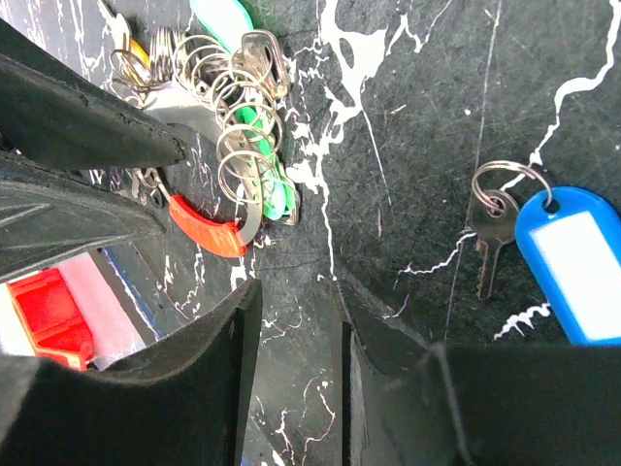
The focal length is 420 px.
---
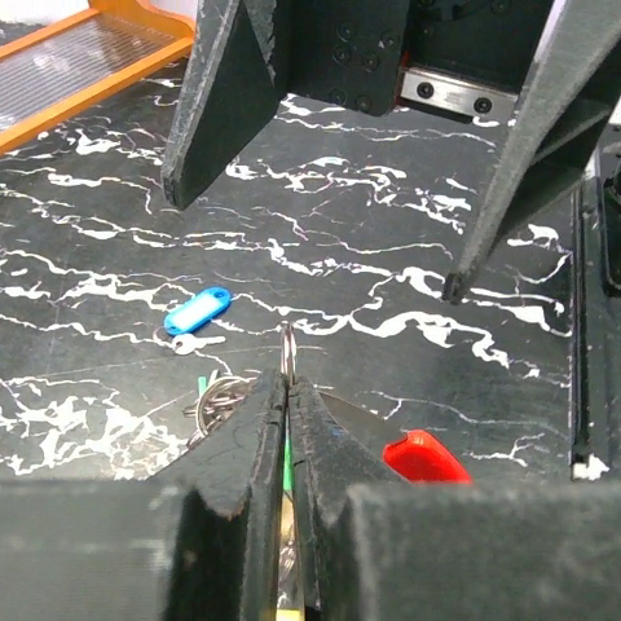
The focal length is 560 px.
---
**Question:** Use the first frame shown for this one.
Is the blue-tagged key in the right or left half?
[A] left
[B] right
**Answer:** [B] right

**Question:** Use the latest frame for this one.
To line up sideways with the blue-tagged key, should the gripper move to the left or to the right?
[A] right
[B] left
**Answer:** [B] left

